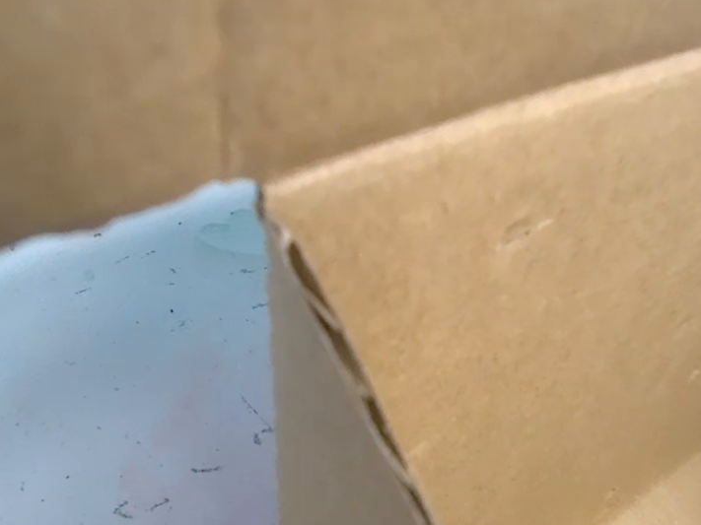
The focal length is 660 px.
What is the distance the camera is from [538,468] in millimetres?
149

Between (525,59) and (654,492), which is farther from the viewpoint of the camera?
(654,492)

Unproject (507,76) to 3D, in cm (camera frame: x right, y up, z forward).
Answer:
(1.6, 1.7, 7.1)

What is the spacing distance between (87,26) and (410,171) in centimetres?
3.2

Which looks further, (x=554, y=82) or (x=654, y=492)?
(x=654, y=492)

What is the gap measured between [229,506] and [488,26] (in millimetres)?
206

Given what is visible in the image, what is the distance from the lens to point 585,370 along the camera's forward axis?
131 mm

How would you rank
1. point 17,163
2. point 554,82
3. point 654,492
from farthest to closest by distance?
point 654,492
point 554,82
point 17,163

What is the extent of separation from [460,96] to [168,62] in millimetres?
29

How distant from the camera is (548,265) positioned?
96 mm

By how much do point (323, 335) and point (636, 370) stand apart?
112 mm

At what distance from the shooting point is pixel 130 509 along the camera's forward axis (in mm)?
231

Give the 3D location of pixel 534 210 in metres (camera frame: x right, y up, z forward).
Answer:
(0.024, 0.006, 0.087)

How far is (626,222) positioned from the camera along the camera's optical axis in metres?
0.103

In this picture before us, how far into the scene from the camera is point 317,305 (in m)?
0.066

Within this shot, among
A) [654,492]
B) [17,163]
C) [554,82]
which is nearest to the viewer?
[17,163]

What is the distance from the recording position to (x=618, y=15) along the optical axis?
0.075m

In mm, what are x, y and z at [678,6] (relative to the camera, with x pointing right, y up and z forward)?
(38, 27, 79)

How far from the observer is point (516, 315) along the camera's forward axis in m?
0.098

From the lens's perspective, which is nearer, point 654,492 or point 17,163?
point 17,163

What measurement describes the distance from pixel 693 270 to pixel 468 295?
7.5cm

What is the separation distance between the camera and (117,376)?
0.273 m

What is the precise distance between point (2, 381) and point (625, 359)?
0.232 meters
